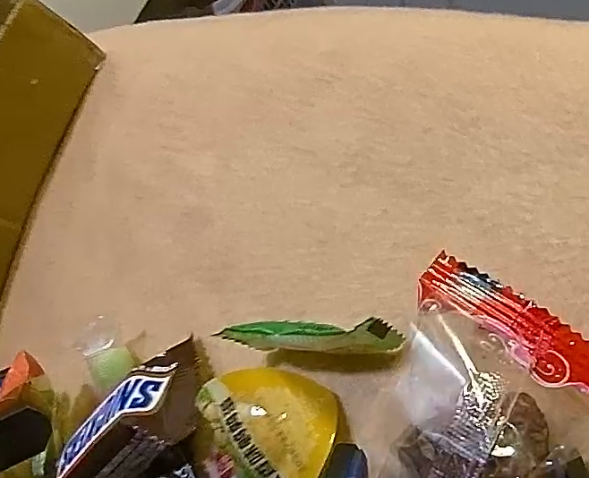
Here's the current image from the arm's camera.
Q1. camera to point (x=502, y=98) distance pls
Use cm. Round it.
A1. 15 cm

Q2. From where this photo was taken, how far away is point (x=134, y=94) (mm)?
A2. 243 mm

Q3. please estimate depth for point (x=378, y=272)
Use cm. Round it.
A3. 15 cm

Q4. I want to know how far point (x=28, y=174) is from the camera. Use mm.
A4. 255 mm

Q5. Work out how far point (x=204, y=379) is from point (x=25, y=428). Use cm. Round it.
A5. 7 cm

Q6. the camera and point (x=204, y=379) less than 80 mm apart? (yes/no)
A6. no

